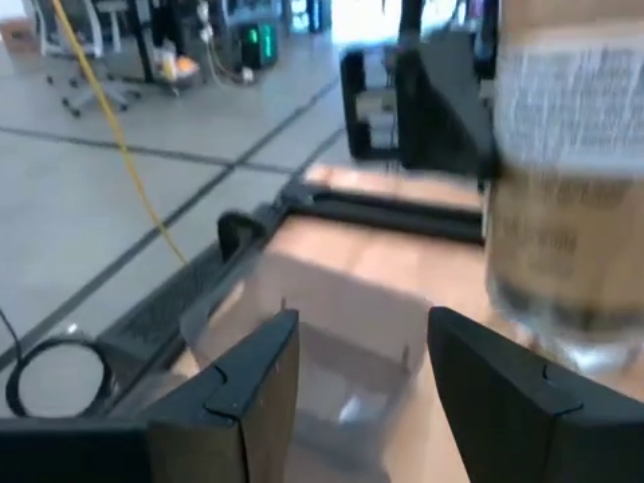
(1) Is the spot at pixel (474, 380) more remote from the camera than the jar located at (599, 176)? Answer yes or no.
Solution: no
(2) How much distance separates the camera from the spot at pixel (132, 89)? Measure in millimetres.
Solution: approximately 4181 mm
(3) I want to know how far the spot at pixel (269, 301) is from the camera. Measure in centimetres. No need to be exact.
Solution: approximately 48 cm
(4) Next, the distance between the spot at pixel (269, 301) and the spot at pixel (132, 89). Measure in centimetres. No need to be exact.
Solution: approximately 438 cm
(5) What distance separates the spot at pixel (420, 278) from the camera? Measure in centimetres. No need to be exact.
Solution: approximately 54 cm
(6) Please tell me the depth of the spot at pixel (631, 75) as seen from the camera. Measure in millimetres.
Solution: approximately 94 mm
